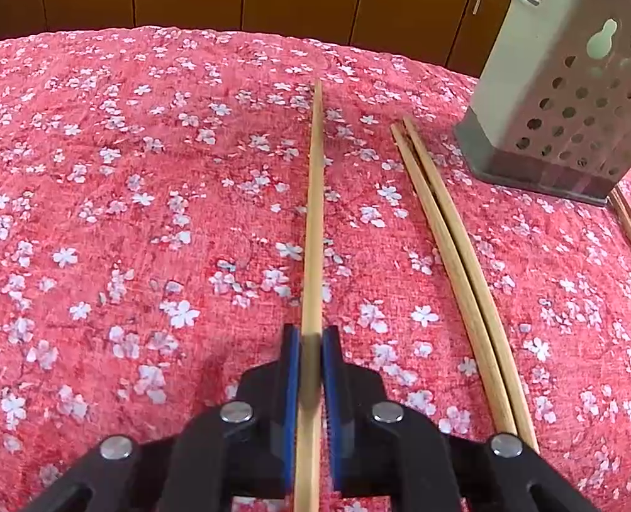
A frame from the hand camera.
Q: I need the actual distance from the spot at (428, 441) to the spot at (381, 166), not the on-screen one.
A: 15.0 centimeters
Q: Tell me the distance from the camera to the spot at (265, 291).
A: 13.4 centimeters
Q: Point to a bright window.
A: not in frame
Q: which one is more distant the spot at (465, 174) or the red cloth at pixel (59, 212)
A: the spot at (465, 174)
